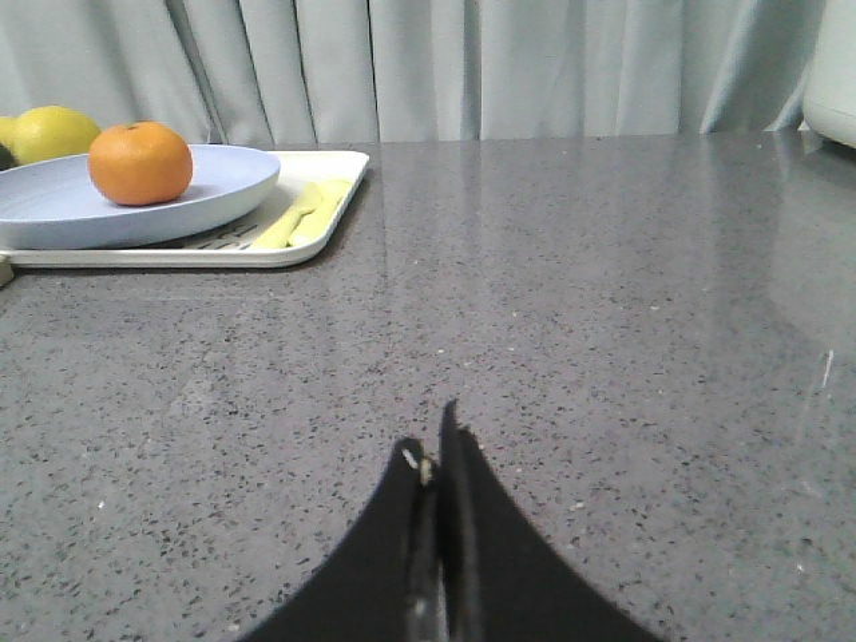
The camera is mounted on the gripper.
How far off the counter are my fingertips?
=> Around 7.9 cm.
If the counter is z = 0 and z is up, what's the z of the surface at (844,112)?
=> Around 4.6 cm.
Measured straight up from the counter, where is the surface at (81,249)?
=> Around 1.6 cm.
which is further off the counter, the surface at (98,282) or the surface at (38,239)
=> The surface at (38,239).
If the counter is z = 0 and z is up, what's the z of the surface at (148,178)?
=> Around 3.5 cm.
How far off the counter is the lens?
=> Around 16.0 cm.
